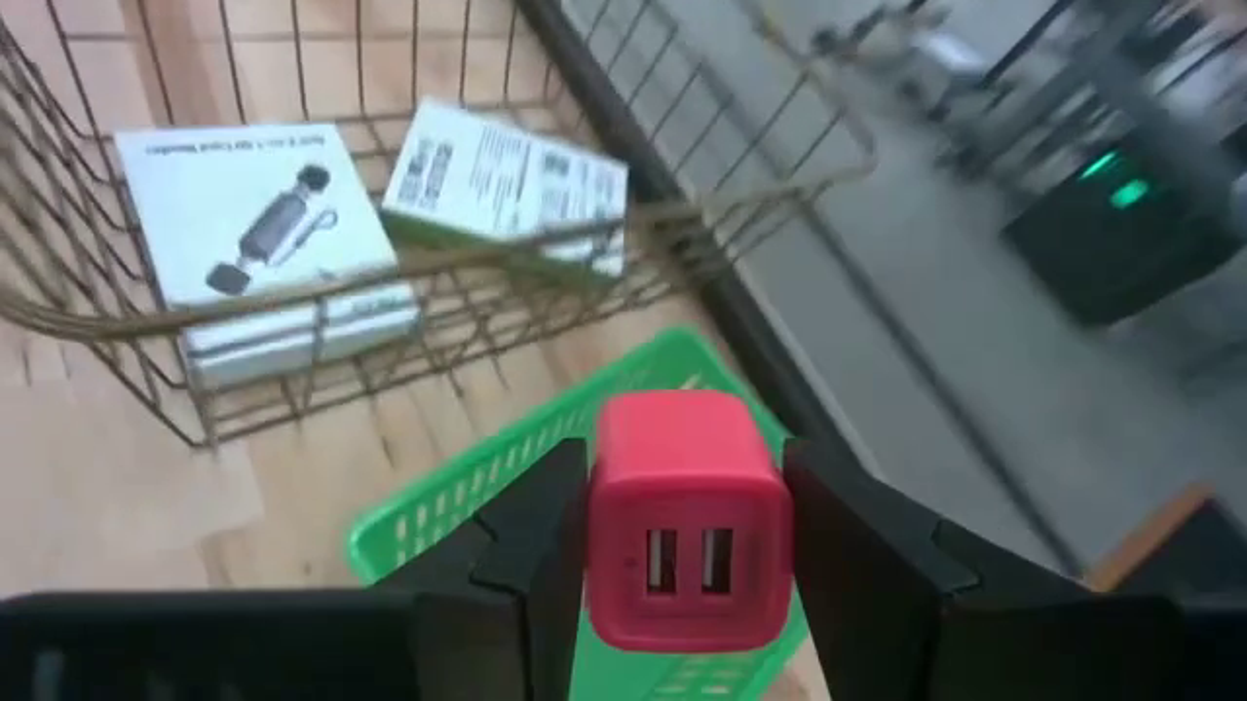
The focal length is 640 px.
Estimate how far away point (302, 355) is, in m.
0.239
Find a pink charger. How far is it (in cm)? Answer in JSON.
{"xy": [686, 516], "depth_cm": 9.1}
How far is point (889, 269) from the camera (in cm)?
200.3
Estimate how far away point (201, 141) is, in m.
0.263
